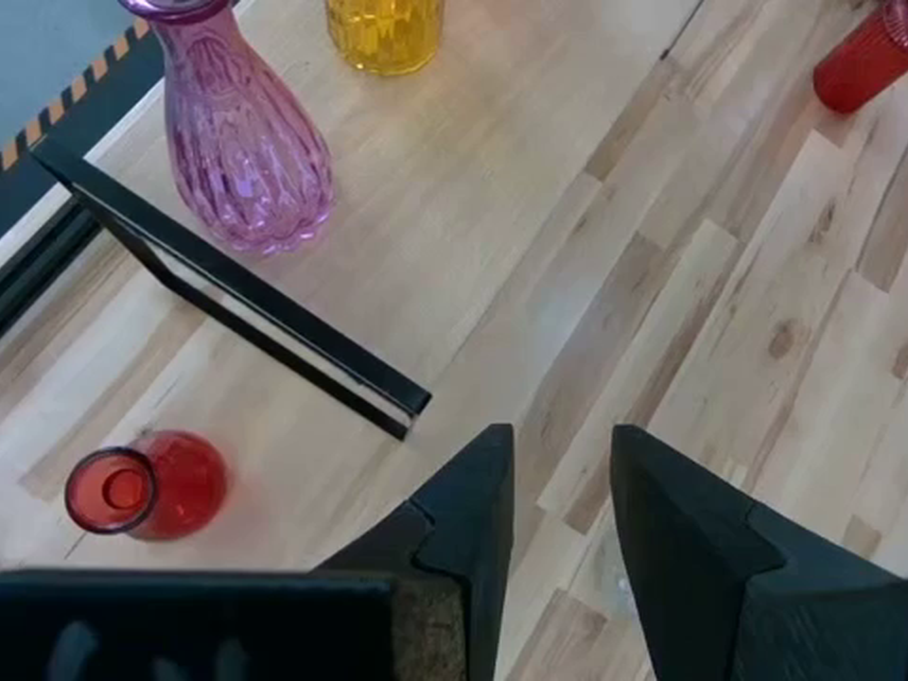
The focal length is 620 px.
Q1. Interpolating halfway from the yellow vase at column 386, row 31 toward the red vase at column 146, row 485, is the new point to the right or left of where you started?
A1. left

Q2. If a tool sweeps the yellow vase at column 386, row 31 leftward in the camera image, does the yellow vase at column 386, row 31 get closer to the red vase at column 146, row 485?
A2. yes

